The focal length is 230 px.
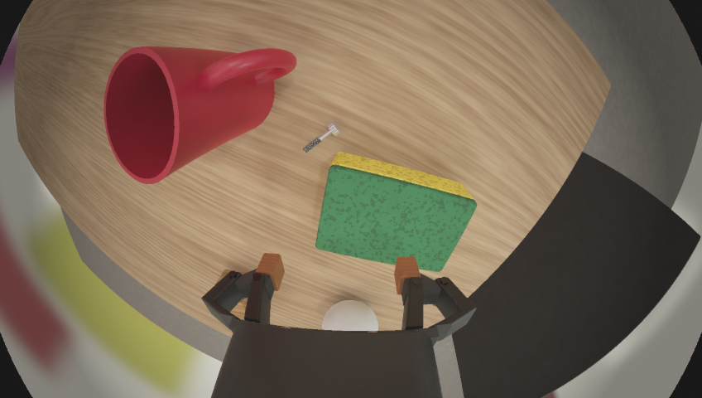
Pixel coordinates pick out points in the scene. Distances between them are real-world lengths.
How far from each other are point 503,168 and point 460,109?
71 mm

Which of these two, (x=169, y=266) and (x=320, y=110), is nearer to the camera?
(x=320, y=110)

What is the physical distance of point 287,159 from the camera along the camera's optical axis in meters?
0.194

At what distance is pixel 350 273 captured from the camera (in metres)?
0.251

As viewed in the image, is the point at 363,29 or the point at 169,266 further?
the point at 169,266

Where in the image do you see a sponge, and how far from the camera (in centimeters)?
[391, 212], 16.8 centimeters

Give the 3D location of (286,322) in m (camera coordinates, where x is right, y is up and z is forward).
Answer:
(-0.100, -0.189, 0.316)

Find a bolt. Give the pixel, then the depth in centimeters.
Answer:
(324,135), 17.4 centimeters

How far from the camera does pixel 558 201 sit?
0.455 metres

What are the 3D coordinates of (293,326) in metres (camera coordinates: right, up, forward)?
(-0.090, -0.198, 0.320)

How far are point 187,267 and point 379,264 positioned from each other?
282mm

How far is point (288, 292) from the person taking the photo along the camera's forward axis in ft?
0.911

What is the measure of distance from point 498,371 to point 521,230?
0.486m

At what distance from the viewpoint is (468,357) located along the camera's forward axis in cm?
52.0

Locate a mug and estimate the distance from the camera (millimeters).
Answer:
(194, 104), 80 millimeters

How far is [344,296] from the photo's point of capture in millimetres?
272

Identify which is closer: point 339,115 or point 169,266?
point 339,115

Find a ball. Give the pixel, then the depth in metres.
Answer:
(350, 317), 0.229 metres

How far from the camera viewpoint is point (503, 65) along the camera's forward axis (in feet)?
0.460

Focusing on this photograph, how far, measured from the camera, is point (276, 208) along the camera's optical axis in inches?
8.59

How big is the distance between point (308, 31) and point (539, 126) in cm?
21.4
